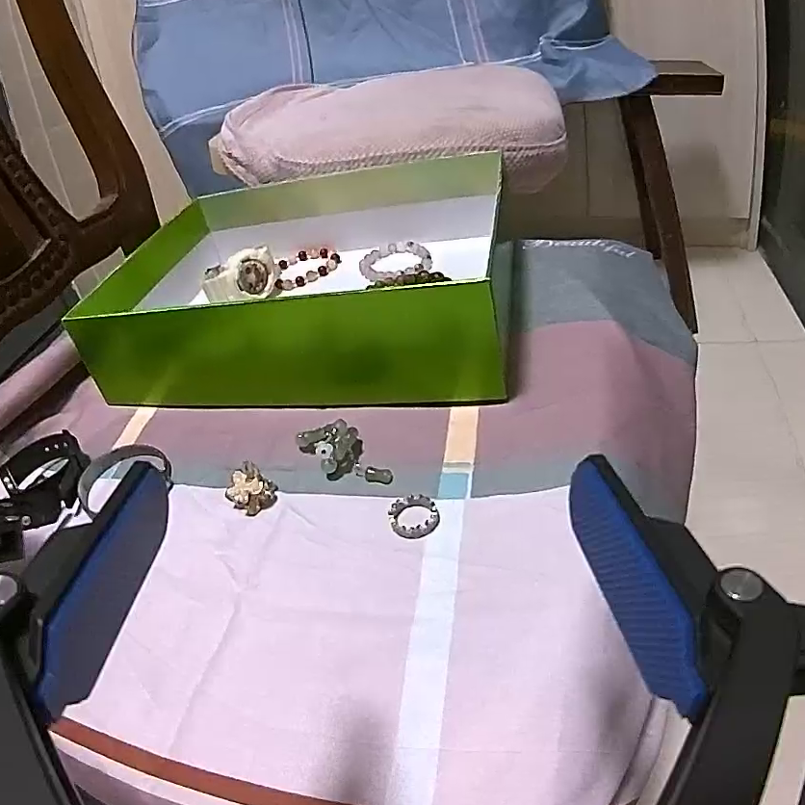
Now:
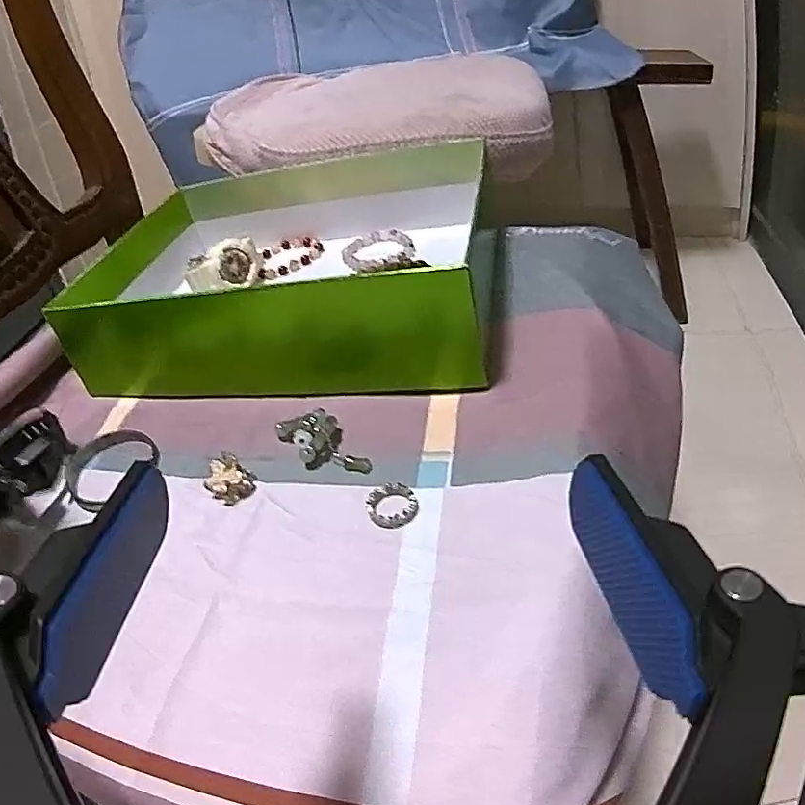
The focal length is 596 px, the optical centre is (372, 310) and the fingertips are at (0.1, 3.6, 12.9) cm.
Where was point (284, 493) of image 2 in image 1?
[305, 503]
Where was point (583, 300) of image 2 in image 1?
[599, 312]
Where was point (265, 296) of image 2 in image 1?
[282, 306]
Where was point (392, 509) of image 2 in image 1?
[414, 520]
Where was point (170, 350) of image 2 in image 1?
[188, 359]
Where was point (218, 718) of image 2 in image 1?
[233, 723]
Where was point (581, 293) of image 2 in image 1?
[597, 304]
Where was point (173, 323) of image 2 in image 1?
[191, 333]
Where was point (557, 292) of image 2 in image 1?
[573, 303]
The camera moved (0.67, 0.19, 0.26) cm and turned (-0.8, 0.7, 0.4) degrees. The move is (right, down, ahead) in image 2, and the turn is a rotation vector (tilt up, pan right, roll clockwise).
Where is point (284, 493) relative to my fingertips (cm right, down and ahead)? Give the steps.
In image 1: (305, 503)
Lens distortion: small
Corrected for the turn = (305, 503) rotated by (0.8, -0.7, -0.4) degrees = (299, 495)
Disparity in x = 299 − 284 = 15 px
Pixels from centre = 299 − 372 = -73 px
Depth = (focal length × move right − pixels from centre × move ahead) / disparity = (596 × 0.67 − (-73) × 0.26) / 15 = (399.32 − (-18.98)) / 15 = 418.3 / 15 = 27.9 cm
Right of the camera ≈ -4.3 cm
Down from the camera ≈ 8.9 cm
From the fingertips = (right, down, depth) − fingertips = (-4.3, 8.9, 27.9) − (0.1, 3.6, 12.9) = (-4.4, 5.3, 15.0) cm
Between the fingers? no
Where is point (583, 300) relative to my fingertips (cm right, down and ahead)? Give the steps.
In image 1: (599, 312)
Lens distortion: small
Corrected for the turn = (599, 312) rotated by (0.8, -0.7, -0.4) degrees = (591, 302)
Disparity in x = 591 − 583 = 8 px, too small to triangulate
Depth by eye ≈ 34.4 cm
Right of the camera ≈ 12.7 cm
Down from the camera ≈ -0.6 cm
From the fingertips = (right, down, depth) − fingertips = (12.7, -0.6, 34.4) − (0.1, 3.6, 12.9) = (12.6, -4.2, 21.5) cm
Between the fingers? no
